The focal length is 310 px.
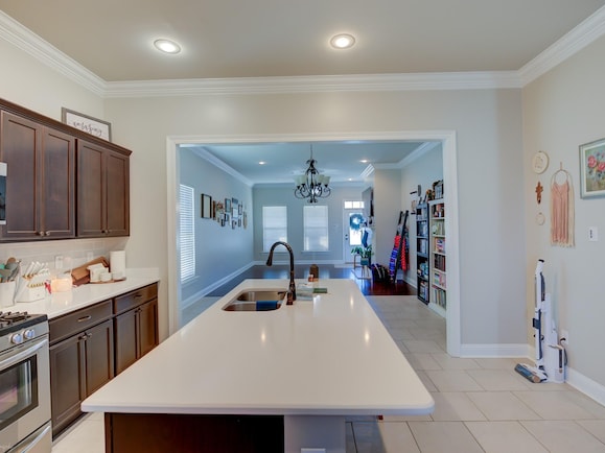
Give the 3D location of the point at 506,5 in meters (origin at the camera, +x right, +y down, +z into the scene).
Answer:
(1.45, -1.57, 2.24)

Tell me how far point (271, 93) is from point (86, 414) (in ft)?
10.8

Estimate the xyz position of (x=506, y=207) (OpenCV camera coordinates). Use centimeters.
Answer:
(212, -20, 328)

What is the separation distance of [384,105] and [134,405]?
327 cm

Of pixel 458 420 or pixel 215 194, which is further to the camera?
pixel 215 194

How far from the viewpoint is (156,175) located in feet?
10.7

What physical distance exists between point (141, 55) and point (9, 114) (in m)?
1.20

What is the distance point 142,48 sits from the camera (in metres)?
2.61

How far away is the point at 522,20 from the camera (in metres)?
2.42

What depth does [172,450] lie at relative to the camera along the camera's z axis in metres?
1.02

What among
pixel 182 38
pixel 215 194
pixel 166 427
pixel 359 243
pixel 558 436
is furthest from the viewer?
pixel 359 243

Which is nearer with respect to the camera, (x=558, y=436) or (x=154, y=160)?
(x=558, y=436)

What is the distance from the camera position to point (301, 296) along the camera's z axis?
227 centimetres

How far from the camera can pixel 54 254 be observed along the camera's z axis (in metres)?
2.64

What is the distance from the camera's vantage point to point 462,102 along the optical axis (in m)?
3.29

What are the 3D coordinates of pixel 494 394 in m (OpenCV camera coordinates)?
(1.57, 1.37, 2.58)

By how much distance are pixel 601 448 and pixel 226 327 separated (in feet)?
7.92

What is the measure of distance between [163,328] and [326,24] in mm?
3249

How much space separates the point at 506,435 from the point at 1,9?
4.50 m

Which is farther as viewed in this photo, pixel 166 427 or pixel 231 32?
pixel 231 32

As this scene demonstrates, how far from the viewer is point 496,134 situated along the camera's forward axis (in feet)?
10.8

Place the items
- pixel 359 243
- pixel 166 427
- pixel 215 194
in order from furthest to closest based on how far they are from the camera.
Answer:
pixel 359 243 → pixel 215 194 → pixel 166 427

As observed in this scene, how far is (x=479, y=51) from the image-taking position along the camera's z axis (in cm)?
283
